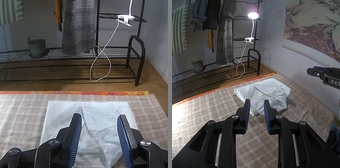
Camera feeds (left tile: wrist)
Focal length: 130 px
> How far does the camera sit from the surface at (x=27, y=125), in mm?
415 millimeters from the camera.
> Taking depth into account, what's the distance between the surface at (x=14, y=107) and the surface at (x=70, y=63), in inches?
I get 39.0 inches.
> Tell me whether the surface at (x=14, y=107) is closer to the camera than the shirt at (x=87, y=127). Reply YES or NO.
NO
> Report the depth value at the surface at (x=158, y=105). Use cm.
49.3 centimeters or so.
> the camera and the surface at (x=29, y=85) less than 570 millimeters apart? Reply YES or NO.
NO
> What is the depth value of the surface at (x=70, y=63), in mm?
Estimated at 1403 millimeters.
